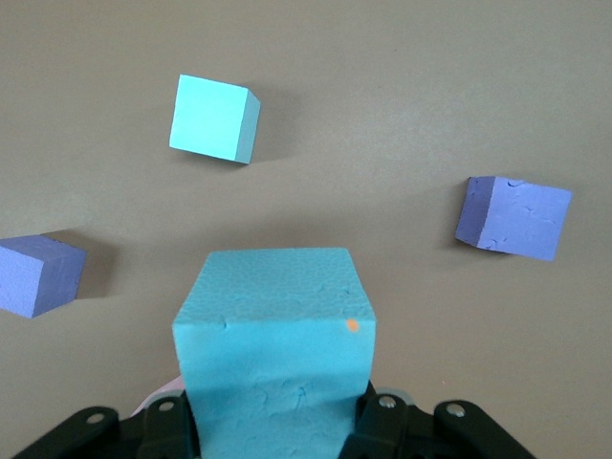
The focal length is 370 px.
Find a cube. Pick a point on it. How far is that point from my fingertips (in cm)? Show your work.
Where the fingertips would meet: pixel (283, 365), depth ≈ 16.4 cm
Cube: pixel (511, 215), depth ≈ 30.0 cm
Ahead = object depth - fingertip depth = 30.0 - 16.4 = 13.6 cm
Right of the fingertips ≈ 17.6 cm
Down from the fingertips ≈ -7.2 cm
Straight-line distance = √(ahead² + right² + down²) = √(13.6² + 17.6² + (-7.2)²) = 23.4 cm
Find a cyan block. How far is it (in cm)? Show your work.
Position in the image: (274, 325)
Edges: (177, 353), (372, 353)
Span in the image = 372 - 177 = 195 px
Physical span ≈ 5.7 cm
Distance from the camera = focal length × physical span / span in the image = 370 × 5.7 / 195 = 10.8 cm
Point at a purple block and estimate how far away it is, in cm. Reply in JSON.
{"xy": [41, 268], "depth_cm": 34.0}
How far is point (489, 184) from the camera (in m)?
0.308
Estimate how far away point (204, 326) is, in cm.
10.4
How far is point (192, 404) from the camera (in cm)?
11.9
